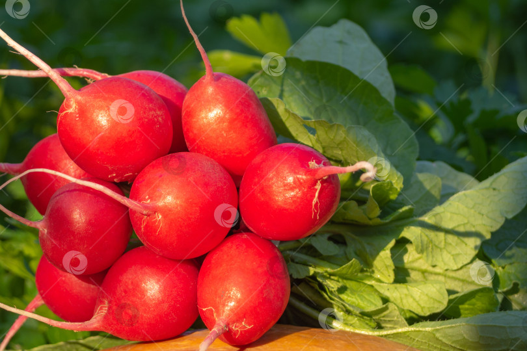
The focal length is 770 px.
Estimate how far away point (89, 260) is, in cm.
21.9
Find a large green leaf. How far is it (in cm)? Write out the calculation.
Location: (341, 105)
Endpoints: (258, 73), (417, 147)
Size in the image = √((417 − 258)² + (147 − 73)²) = 175 px
Real size ≈ 6.1 cm
Depth = focal length × real size ÷ size in the image = 770 × 6.1 ÷ 175 = 26.8 cm
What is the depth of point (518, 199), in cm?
24.9
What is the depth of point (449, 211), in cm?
25.0
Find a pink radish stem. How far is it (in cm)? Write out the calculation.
Location: (347, 169)
Endpoints: (314, 171), (376, 169)
Size in the image = √((376 − 314)² + (171 − 169)²) = 62 px
Real size ≈ 1.6 cm
Depth = focal length × real size ÷ size in the image = 770 × 1.6 ÷ 62 = 19.9 cm
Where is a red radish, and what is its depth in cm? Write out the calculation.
Location: (291, 192)
Endpoints: (241, 211), (368, 163)
Size in the image = √((368 − 241)² + (211 − 163)²) = 136 px
Real size ≈ 3.7 cm
Depth = focal length × real size ÷ size in the image = 770 × 3.7 ÷ 136 = 20.9 cm
